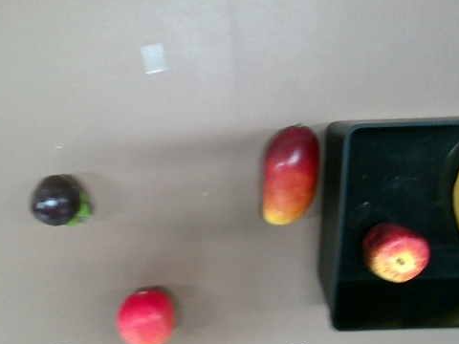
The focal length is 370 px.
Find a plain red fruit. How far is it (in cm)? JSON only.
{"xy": [145, 318], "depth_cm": 48.0}
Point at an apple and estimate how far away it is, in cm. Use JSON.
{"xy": [396, 253], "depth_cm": 43.3}
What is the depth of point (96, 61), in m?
0.429
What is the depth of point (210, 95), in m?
0.438
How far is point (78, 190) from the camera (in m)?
0.466
